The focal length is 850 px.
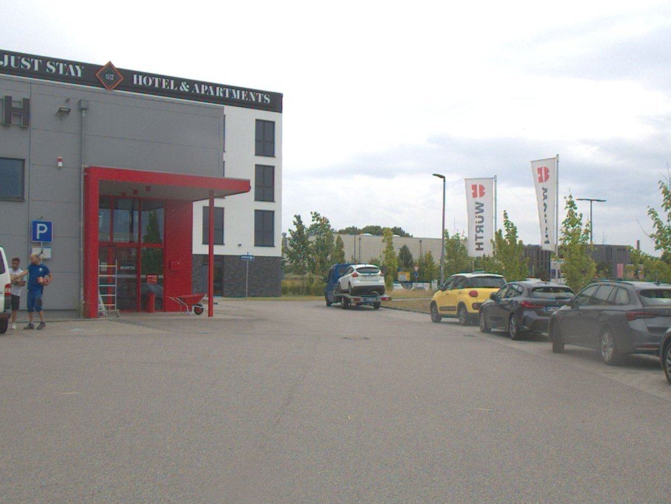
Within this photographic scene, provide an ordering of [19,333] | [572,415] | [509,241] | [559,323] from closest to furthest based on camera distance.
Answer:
[572,415] < [559,323] < [19,333] < [509,241]

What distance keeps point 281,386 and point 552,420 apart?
4.05 metres

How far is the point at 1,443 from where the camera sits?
7617mm

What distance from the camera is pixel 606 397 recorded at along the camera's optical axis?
10.9m

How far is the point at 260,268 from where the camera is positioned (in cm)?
6309

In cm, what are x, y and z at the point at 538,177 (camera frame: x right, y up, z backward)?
(916, 321, -3842)

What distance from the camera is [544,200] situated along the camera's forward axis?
125 feet

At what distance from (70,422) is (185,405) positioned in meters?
1.58

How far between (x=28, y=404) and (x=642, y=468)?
6.64 meters

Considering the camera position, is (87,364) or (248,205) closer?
(87,364)

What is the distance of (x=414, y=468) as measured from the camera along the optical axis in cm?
673

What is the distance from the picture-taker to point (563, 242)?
33.3 metres

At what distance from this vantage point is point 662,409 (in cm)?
988

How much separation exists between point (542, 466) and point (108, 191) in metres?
24.5

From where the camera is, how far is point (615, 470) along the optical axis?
6777mm

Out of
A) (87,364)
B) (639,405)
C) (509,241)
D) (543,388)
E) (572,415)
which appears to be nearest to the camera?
(572,415)

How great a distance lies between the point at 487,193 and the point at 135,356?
3151 centimetres

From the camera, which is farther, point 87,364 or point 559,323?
point 559,323

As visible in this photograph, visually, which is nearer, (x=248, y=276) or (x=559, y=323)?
(x=559, y=323)

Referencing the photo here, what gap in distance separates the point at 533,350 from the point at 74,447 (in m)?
12.4

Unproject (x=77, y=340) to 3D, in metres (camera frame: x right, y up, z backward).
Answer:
(-5.58, -1.83, -18.63)

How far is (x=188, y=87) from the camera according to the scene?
60181mm

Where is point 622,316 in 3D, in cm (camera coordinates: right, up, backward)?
(505, -109, -1486)
